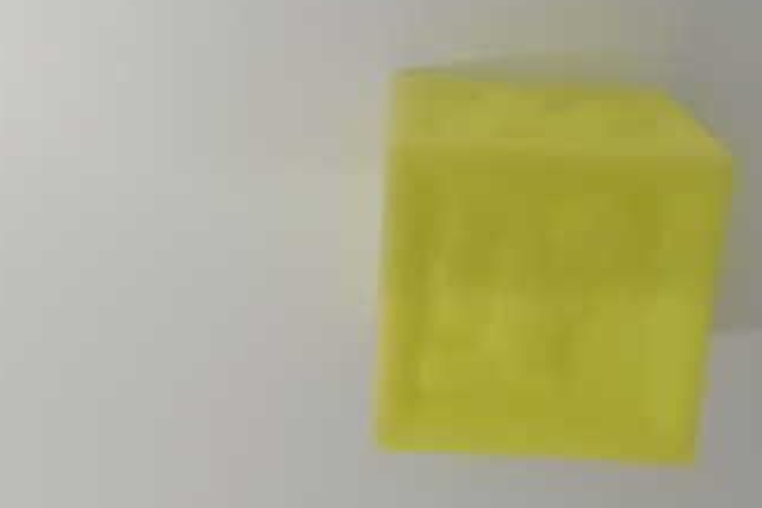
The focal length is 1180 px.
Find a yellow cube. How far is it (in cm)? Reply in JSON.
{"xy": [553, 213], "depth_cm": 18.9}
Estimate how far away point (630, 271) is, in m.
0.191
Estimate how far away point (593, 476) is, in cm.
25.6
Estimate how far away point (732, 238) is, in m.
0.242
